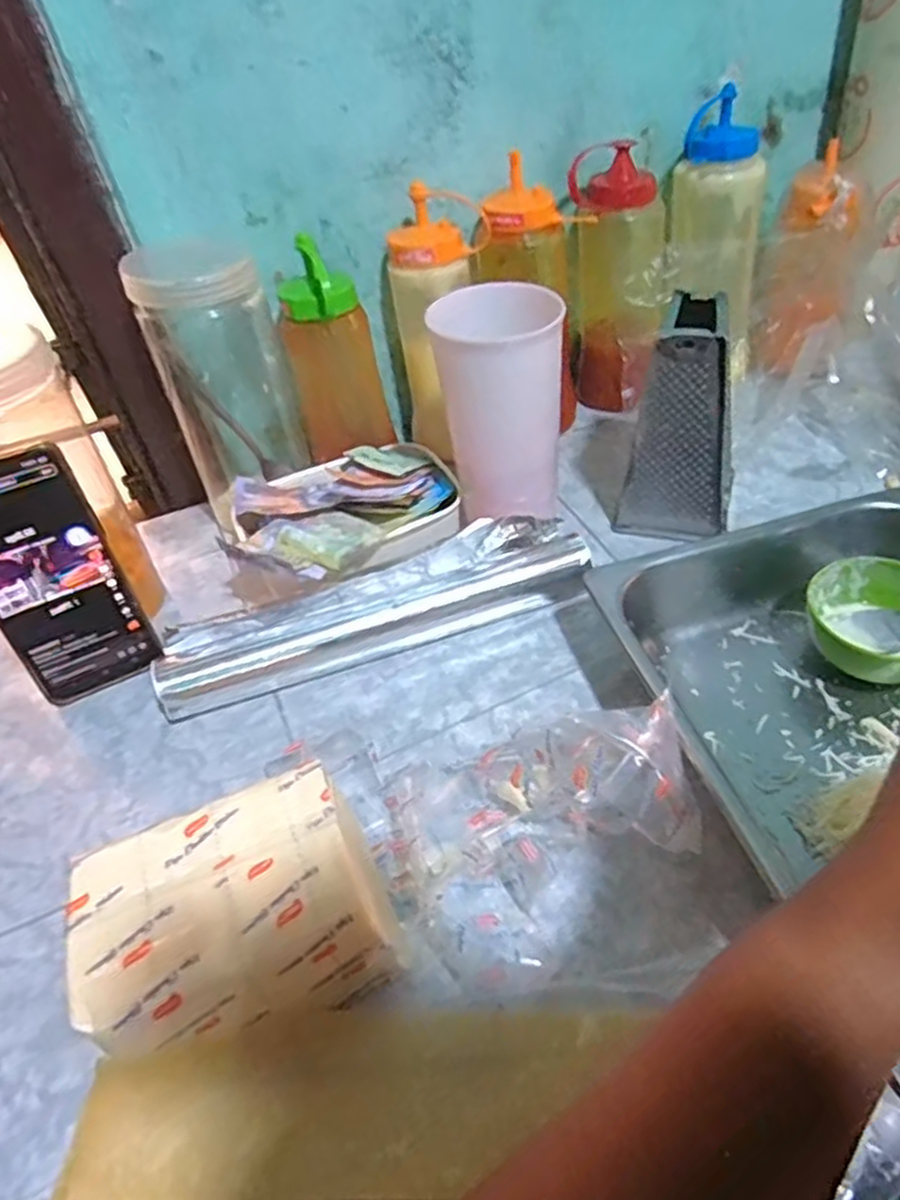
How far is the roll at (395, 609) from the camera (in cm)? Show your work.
Opposite edges: (152, 685), (584, 541)
Real size ≈ 32.3 cm
Size in the image = sqrt((584 - 152)^2 + (685 - 541)^2) = 455 px
Focal length ≈ 750 px
Depth = focal length * real size / size in the image = 750 * 32.3 / 455 = 53.2 cm
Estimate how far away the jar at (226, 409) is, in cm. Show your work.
Opposite edges: (127, 253), (241, 538)
Real size ≈ 24.4 cm
Size in the image = sqrt((241 - 127)^2 + (538 - 253)^2) = 307 px
Depth = focal length * real size / size in the image = 750 * 24.4 / 307 = 59.6 cm
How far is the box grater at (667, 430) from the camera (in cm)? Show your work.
Opposite edges: (697, 296), (667, 538)
Real size ≈ 18.8 cm
Size in the image = sqrt((697 - 667)^2 + (538 - 296)^2) = 244 px
Depth = focal length * real size / size in the image = 750 * 18.8 / 244 = 57.8 cm
